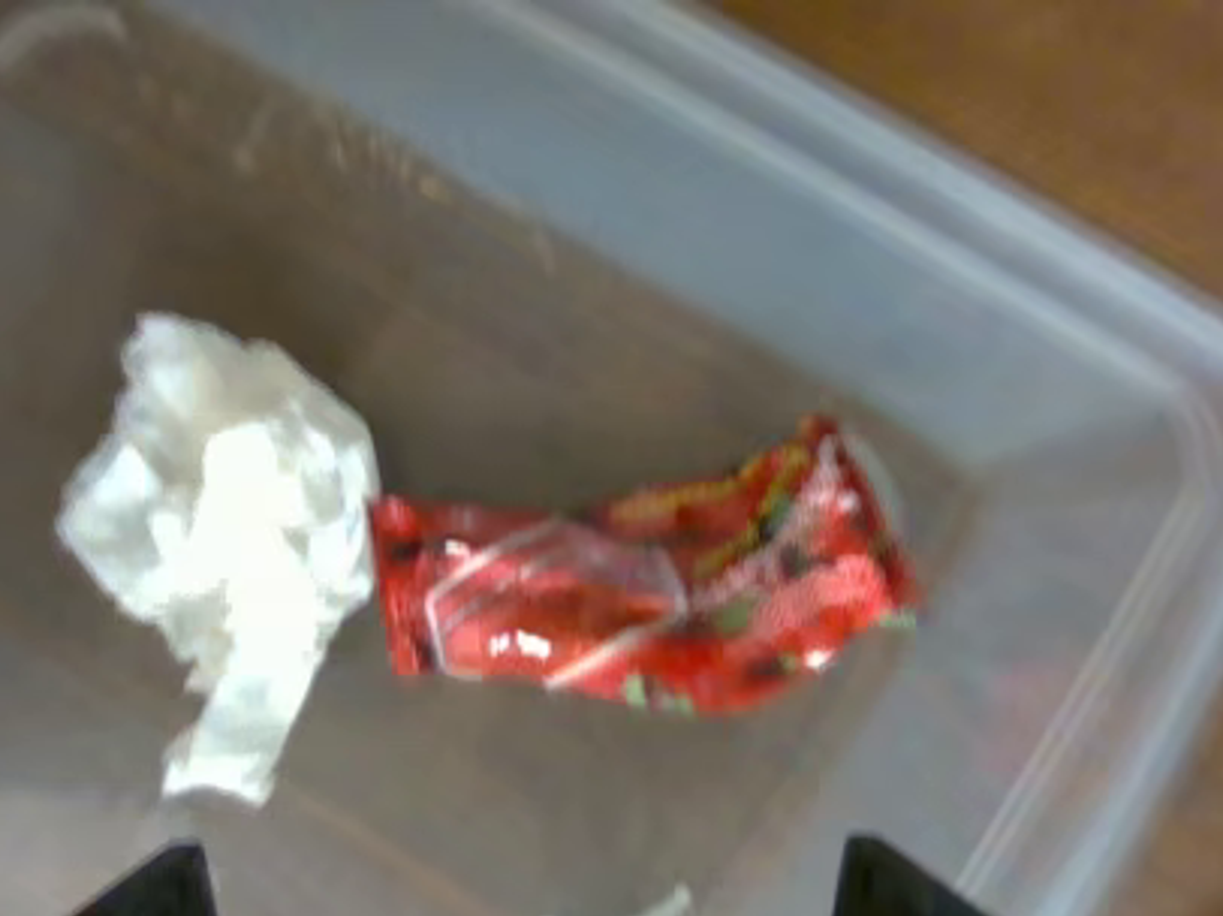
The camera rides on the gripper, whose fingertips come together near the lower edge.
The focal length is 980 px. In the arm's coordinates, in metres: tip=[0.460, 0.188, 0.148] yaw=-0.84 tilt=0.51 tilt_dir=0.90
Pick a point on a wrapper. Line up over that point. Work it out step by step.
Wrapper: at (682, 598)
Where the gripper would land: (581, 705)
Gap right in the image ≈ 0.023 m
Gap up in the image ≈ 0.027 m
Image right, in the arm's axes = (cos(yaw), sin(yaw)) = (cos(-0.84), sin(-0.84)) = (0.667, -0.745)
Image up, in the arm's axes = (-sin(yaw), cos(yaw)) = (0.745, 0.667)
Move = gap right * image right + gap up * image up = 0.023 * (0.667, -0.745) + 0.027 * (0.745, 0.667) = (0.035, 0.001) m
Target = tip + move = (0.460, 0.188) + (0.035, 0.001) = (0.495, 0.189) m
Length of the move = sqrt(0.035^2 + 0.001^2) = 0.035 m
Lined up before the move (within 0.02 m)? 0.035 >= 0.02, so no
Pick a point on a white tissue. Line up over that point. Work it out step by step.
White tissue: at (212, 525)
Where the gripper would land: (581, 705)
Gap right in the image ≈ -0.076 m
Gap up in the image ≈ 0.041 m
Image right, in the arm's axes = (cos(yaw), sin(yaw)) = (cos(-0.84), sin(-0.84)) = (0.667, -0.745)
Image up, in the arm's axes = (-sin(yaw), cos(yaw)) = (0.745, 0.667)
Move = gap right * image right + gap up * image up = -0.076 * (0.667, -0.745) + 0.041 * (0.745, 0.667) = (-0.020, 0.084) m
Target = tip + move = (0.460, 0.188) + (-0.020, 0.084) = (0.440, 0.272) m
Length of the move = sqrt((-0.020)^2 + 0.084^2) = 0.086 m
Lined up before the move (within 0.02 m)? 0.086 >= 0.02, so no
